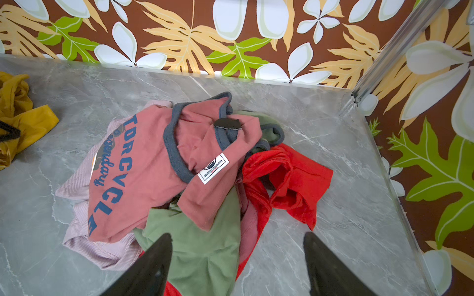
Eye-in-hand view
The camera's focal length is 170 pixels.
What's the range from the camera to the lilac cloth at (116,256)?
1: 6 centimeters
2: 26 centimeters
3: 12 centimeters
2
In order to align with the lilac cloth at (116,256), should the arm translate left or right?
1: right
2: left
2
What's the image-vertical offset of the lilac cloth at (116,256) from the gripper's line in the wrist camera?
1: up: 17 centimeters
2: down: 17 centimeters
2
